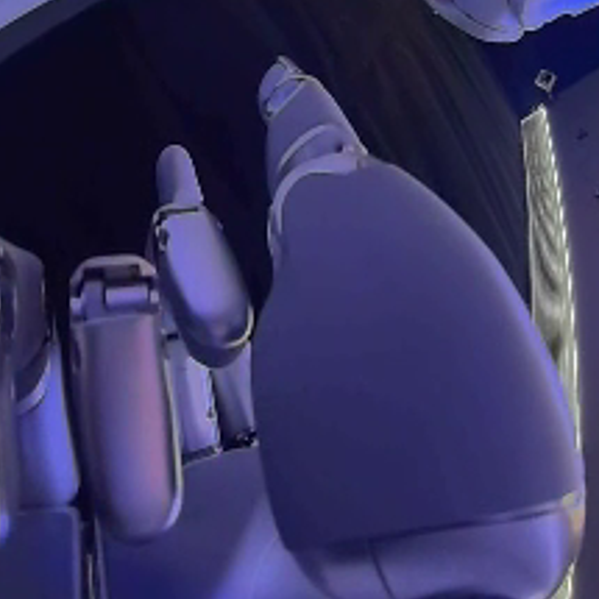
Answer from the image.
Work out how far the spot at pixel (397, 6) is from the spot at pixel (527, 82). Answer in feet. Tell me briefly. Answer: 5.3 ft or so.
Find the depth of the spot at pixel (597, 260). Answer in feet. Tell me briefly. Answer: Looks like 4.7 ft.
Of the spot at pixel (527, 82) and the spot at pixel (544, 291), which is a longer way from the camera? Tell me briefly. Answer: My answer is the spot at pixel (527, 82).
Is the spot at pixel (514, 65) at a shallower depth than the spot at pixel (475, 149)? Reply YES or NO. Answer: NO
